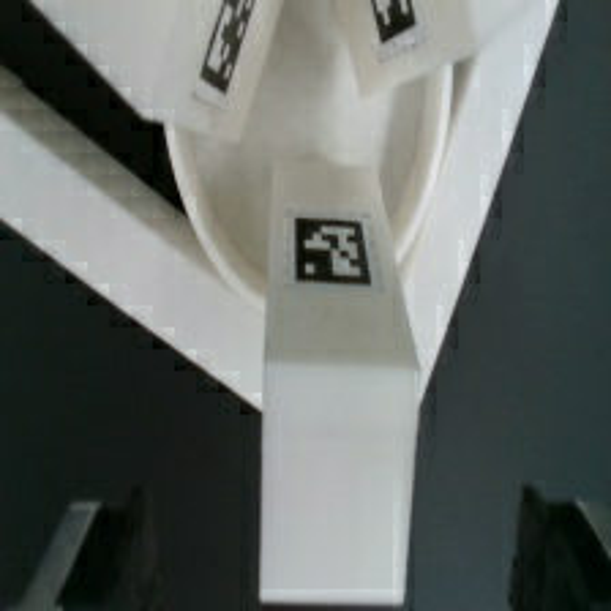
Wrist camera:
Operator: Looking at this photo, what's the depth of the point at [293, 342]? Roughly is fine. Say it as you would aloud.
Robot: four inches
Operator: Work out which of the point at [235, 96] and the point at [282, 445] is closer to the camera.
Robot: the point at [282, 445]
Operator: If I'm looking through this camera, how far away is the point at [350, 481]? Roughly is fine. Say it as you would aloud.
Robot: four inches
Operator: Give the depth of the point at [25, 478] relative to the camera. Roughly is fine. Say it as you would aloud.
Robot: eight inches
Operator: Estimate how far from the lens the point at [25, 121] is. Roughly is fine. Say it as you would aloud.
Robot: six inches
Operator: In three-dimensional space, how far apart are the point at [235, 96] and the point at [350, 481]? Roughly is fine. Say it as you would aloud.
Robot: three inches
